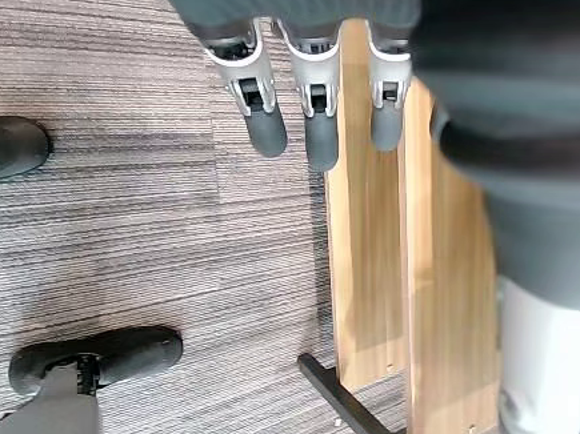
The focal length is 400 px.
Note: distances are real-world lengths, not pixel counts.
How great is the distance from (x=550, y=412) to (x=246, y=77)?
12.1cm

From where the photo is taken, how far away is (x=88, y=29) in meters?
0.508

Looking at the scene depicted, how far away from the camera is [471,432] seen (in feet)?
1.497

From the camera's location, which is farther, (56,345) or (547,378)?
(56,345)

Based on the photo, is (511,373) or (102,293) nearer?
(511,373)

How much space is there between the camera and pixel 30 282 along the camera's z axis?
0.528m

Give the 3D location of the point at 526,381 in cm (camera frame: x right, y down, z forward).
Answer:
(3.9, 2.7, 6.2)

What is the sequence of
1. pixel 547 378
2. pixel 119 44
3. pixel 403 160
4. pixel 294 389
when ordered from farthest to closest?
pixel 294 389 > pixel 119 44 > pixel 403 160 > pixel 547 378

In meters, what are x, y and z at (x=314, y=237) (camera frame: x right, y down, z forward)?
(0.042, 0.034, 0.659)

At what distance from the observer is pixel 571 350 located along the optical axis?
0.183 feet

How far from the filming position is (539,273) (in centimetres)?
5.5

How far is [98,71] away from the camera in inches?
20.39

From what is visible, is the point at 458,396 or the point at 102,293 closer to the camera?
the point at 458,396

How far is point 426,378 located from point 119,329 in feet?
1.305

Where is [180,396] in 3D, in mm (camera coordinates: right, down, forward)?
(-153, 259, 612)

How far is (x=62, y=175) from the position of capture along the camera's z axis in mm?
523

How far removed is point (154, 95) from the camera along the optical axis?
21.34 inches

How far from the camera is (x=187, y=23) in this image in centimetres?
7.8

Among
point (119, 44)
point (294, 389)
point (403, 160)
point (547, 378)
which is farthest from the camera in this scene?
point (294, 389)

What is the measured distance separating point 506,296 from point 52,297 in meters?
0.579

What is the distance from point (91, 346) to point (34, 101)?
0.300 metres

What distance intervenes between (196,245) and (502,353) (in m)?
0.550

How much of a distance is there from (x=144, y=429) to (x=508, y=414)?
63.9cm
